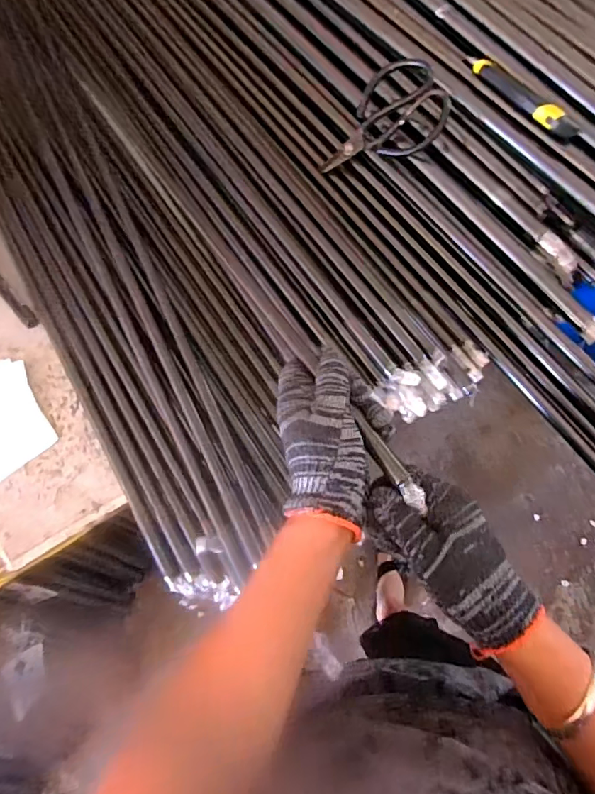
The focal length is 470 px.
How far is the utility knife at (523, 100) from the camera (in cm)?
53.4
